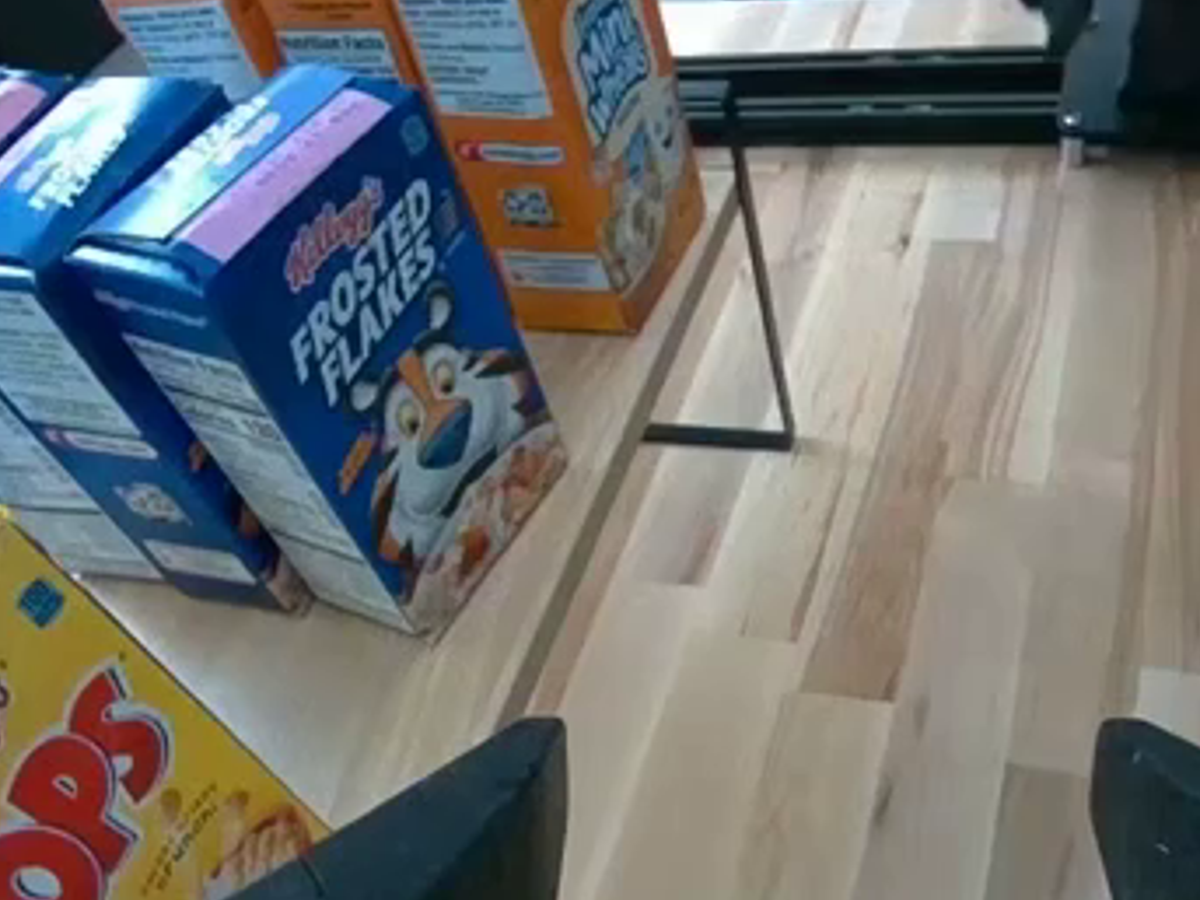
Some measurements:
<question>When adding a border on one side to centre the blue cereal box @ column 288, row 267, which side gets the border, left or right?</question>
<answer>left</answer>
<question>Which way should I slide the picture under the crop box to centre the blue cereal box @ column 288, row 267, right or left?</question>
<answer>right</answer>
